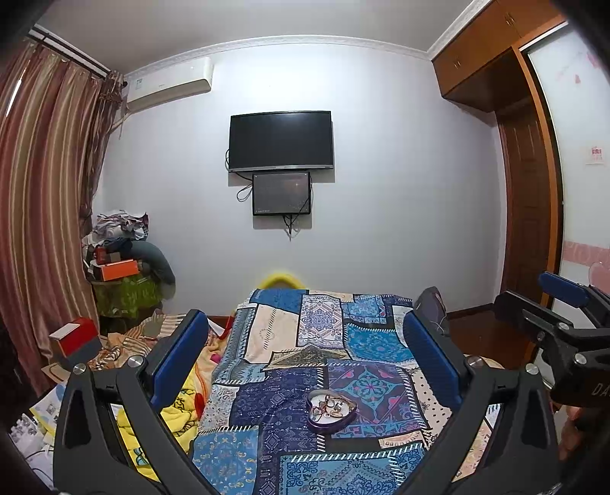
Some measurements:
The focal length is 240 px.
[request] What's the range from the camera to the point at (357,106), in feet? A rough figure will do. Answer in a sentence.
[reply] It's about 5 ft away.
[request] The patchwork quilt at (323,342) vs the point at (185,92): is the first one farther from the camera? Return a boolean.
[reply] false
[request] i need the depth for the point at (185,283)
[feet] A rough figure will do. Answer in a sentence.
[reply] It's about 6 ft away.
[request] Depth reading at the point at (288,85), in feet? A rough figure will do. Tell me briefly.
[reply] Maybe 5 ft.
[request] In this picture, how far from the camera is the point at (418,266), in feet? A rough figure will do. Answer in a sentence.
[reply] That's 6 ft.
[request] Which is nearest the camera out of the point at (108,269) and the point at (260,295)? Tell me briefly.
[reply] the point at (260,295)
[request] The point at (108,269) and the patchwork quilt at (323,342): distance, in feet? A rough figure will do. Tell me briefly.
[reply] About 5 ft, straight-line.
